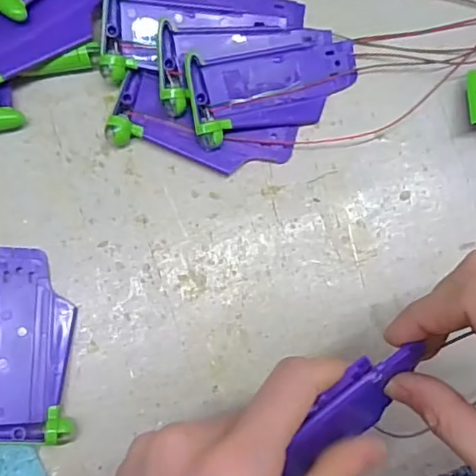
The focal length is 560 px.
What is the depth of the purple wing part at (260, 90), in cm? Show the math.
Endpoints: (189, 100), (357, 74)
True span ~ 8.6 cm
Span in the image = sqrt((357 - 189)**2 + (100 - 74)**2) = 170 px
Distance = focal length * true span / span in the image = 560 * 8.6 / 170 = 28.3 cm
